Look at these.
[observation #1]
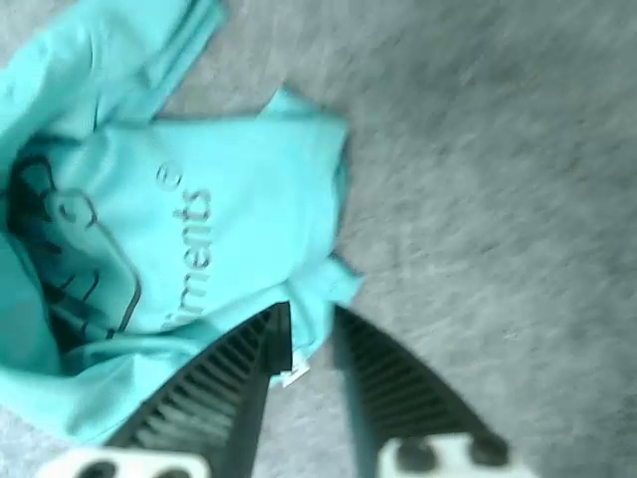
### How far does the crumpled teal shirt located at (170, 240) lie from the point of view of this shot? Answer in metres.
0.22 meters

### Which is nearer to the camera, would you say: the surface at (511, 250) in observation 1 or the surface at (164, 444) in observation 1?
The surface at (164, 444) in observation 1

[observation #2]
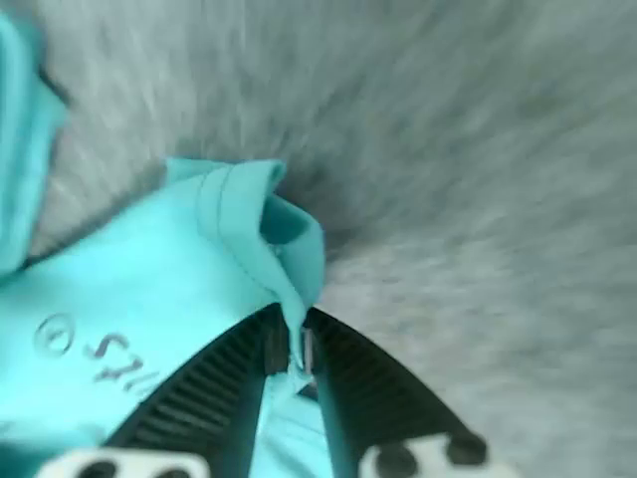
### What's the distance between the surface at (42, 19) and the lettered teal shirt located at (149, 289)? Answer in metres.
0.08 meters

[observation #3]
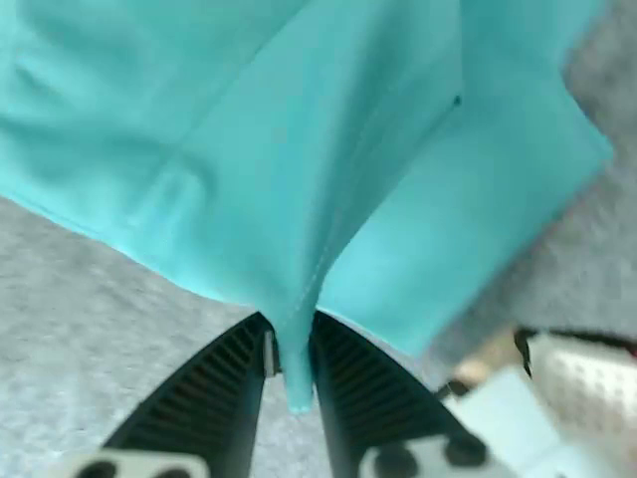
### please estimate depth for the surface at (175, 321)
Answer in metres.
0.22 meters

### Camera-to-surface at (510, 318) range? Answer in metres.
0.22 meters

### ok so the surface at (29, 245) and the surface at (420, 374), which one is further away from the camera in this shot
The surface at (420, 374)

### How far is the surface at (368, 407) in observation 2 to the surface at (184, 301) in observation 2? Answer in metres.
0.07 meters

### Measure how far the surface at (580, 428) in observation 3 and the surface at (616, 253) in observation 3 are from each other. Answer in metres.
0.09 meters

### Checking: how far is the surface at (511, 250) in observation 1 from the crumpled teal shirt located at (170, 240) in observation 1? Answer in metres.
0.17 meters

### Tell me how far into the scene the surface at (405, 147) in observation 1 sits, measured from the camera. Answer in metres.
0.21 meters

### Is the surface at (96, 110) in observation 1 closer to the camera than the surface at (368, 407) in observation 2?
Nope

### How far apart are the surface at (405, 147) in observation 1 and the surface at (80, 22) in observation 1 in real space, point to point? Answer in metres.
0.15 meters

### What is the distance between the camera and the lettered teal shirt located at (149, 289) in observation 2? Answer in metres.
0.14 meters

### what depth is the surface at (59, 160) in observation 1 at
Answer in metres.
0.21 meters

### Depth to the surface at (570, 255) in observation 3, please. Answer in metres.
0.21 meters

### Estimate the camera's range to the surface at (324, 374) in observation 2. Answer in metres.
0.11 meters

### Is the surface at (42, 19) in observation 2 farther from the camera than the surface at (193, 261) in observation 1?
Nope

